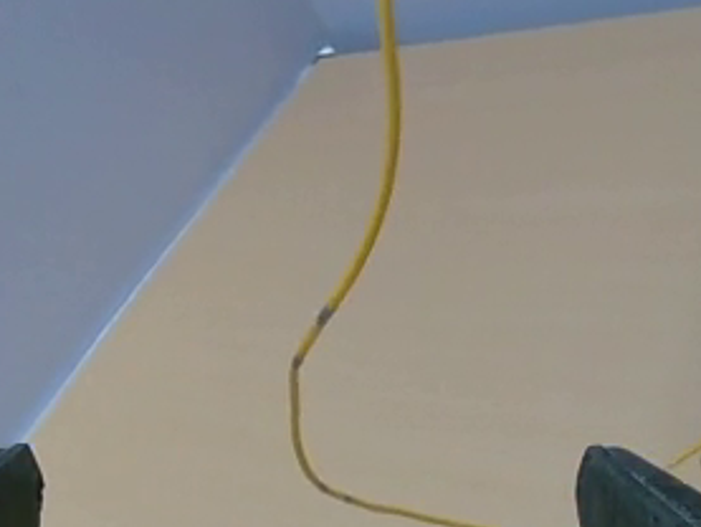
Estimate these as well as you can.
extra camera distance pixel (x=636, y=74) compared to pixel (x=588, y=421):
0.202 m
pixel (x=636, y=74) ↔ pixel (x=358, y=19) distance:
0.304 m
pixel (x=188, y=305) vs pixel (x=593, y=183) depth delta:
0.103 m
